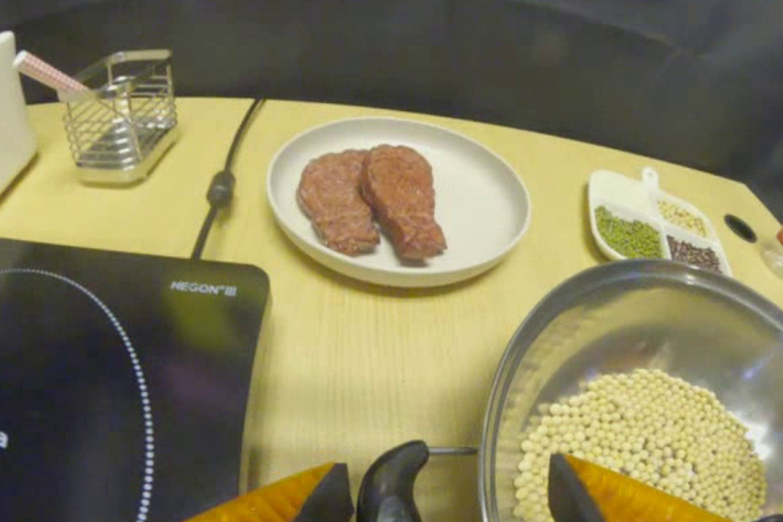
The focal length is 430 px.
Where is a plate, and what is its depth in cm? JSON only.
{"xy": [479, 187], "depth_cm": 41.7}
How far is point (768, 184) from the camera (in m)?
0.751
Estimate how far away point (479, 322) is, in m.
0.301
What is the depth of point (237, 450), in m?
0.149
